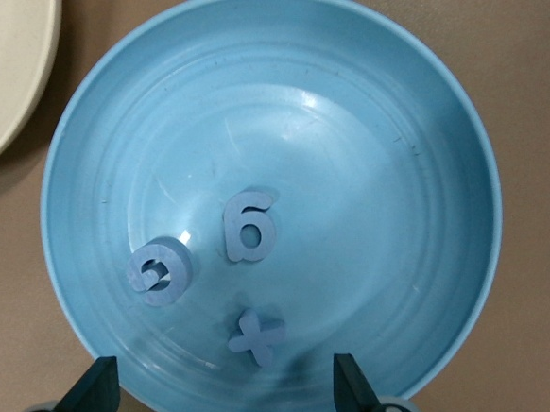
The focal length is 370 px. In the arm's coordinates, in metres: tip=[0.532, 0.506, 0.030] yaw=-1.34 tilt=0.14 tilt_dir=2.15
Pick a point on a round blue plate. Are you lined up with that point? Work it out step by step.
Round blue plate: pixel (311, 103)
Where the gripper would land: (232, 341)
Offset right in the picture ≈ 0.037 m
Offset up in the picture ≈ 0.115 m
Picture right, in the arm's axes = (cos(yaw), sin(yaw)) = (cos(-1.34), sin(-1.34)) = (0.229, -0.973)
Picture up, in the arm's axes = (-sin(yaw), cos(yaw)) = (0.973, 0.229)
Move = offset right × picture right + offset up × picture up = 0.037 × (0.229, -0.973) + 0.115 × (0.973, 0.229) = (0.120, -0.010) m
New position = tip + move = (0.532, 0.506) + (0.120, -0.010) = (0.652, 0.496) m
Length of the move = √(0.120² + (-0.010)²) = 0.120 m
Lined up (within 0.02 m)? 0.120 ≥ 0.02, so no
